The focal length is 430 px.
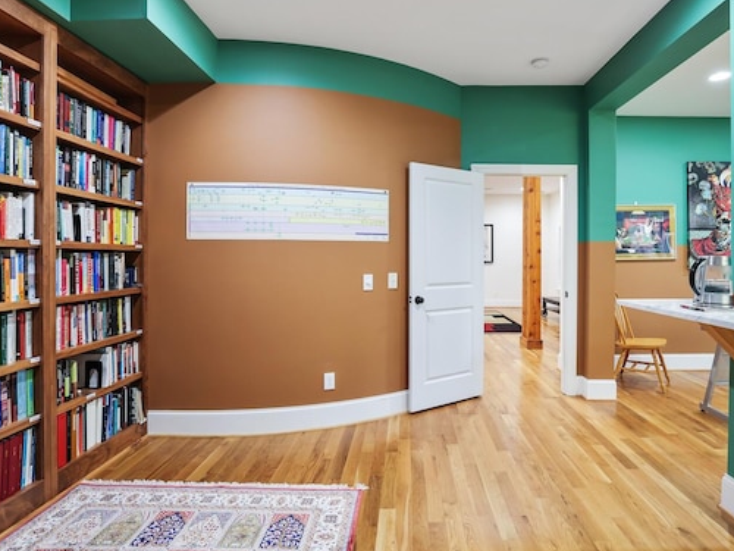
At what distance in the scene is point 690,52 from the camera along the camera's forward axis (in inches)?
97.3

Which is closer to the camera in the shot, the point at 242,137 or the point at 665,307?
the point at 665,307

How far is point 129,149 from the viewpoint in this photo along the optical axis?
312 cm

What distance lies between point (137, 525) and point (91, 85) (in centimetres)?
250

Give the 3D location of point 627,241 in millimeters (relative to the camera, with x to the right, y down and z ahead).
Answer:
(2933, -380, 4559)

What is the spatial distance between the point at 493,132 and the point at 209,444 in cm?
336

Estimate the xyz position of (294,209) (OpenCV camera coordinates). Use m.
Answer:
(-0.51, -0.48, 3.14)

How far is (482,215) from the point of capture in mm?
3815

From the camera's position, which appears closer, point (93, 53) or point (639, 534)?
point (639, 534)

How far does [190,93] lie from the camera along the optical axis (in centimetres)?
314

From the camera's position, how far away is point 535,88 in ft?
12.2

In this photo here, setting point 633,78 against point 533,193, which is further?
point 533,193

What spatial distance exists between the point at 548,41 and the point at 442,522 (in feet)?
10.3

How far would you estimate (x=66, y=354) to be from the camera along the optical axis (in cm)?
252

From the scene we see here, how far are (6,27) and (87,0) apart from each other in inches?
15.4

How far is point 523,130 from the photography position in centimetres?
375

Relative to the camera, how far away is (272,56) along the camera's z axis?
124 inches

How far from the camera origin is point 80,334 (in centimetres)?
267

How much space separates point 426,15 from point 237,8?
1176mm

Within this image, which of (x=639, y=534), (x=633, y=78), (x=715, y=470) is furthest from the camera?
(x=633, y=78)

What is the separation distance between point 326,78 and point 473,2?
1.19m

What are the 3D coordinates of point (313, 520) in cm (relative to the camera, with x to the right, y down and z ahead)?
(-24, 115, 209)

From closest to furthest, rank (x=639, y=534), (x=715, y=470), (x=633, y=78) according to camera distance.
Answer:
(x=639, y=534) → (x=715, y=470) → (x=633, y=78)
